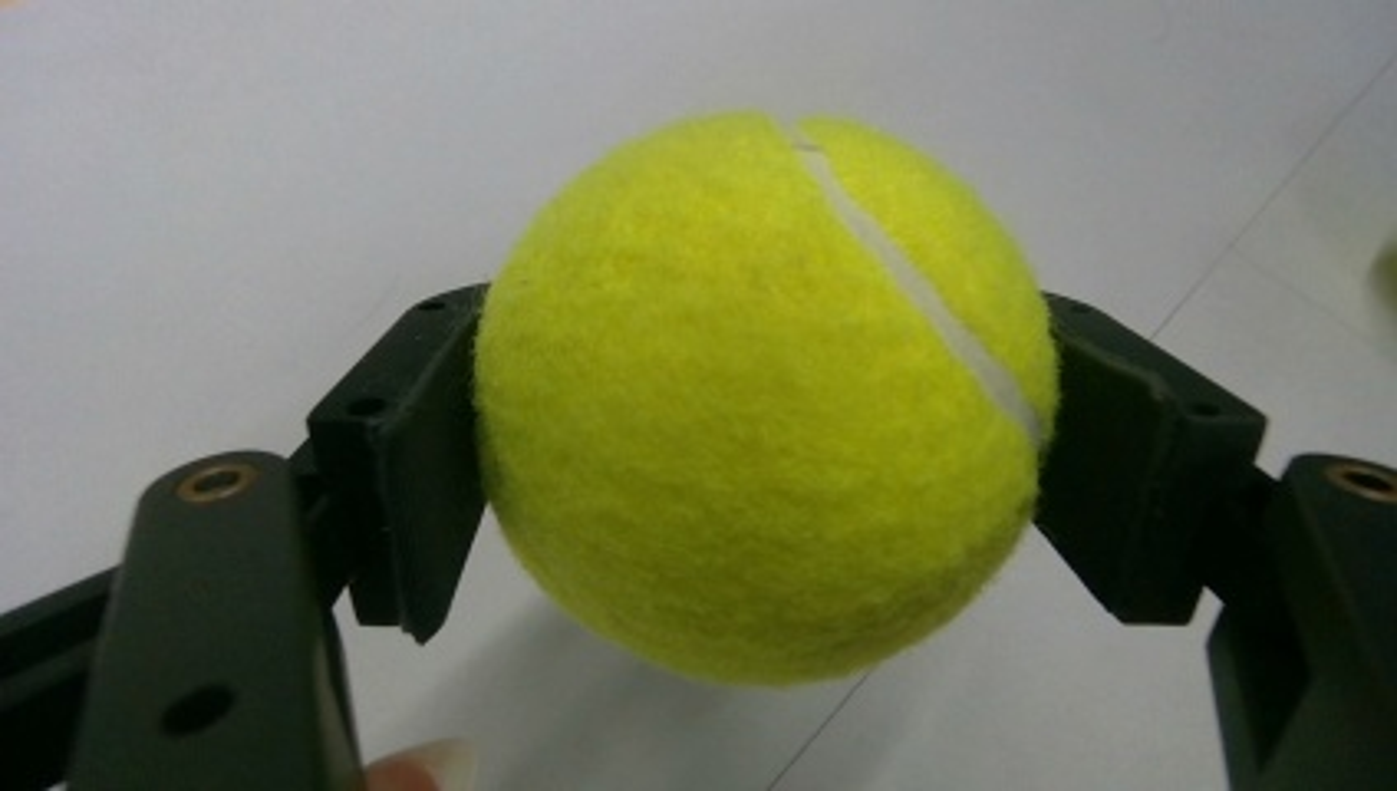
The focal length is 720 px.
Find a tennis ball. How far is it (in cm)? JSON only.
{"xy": [769, 370], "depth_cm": 5.1}
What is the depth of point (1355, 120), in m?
0.275
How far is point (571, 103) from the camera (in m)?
0.220
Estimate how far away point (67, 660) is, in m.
0.063
